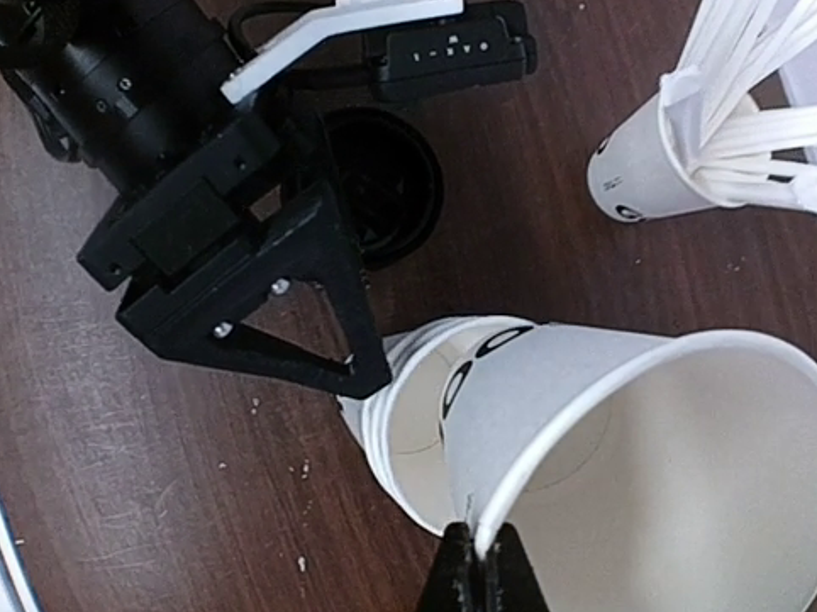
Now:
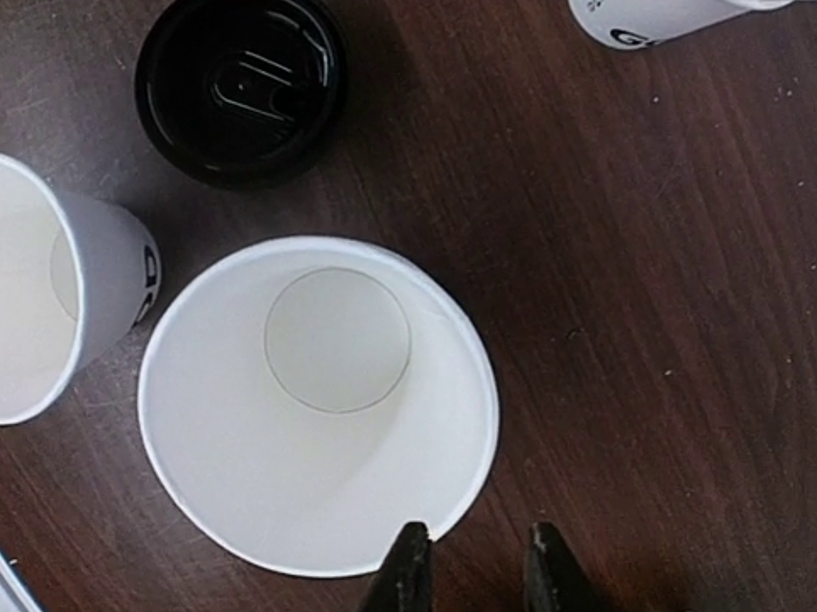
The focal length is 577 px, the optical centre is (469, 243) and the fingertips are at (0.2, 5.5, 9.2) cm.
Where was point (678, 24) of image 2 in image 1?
[666, 208]
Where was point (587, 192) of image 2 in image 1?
[579, 321]
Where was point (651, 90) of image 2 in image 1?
[636, 254]
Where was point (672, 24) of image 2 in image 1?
[661, 208]
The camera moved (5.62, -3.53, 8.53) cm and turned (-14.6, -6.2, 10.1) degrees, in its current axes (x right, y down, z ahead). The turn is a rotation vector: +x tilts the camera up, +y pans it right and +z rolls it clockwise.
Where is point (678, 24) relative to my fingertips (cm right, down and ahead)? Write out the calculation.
In image 1: (666, 208)
Lens distortion: too large to triangulate
Depth ≈ 22.8 cm
Right of the camera ≈ 9.1 cm
Down from the camera ≈ -9.5 cm
Offset = (right, down, depth) − fingertips = (9.1, -9.5, 22.8) − (0.2, 5.5, 9.2) = (8.9, -15.0, 13.6) cm
Between the fingers? no
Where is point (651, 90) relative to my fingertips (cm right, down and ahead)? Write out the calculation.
In image 1: (636, 254)
Lens distortion: too large to triangulate
Depth ≈ 29.3 cm
Right of the camera ≈ 9.8 cm
Down from the camera ≈ -8.2 cm
Offset = (right, down, depth) − fingertips = (9.8, -8.2, 29.3) − (0.2, 5.5, 9.2) = (9.6, -13.7, 20.1) cm
Between the fingers? no
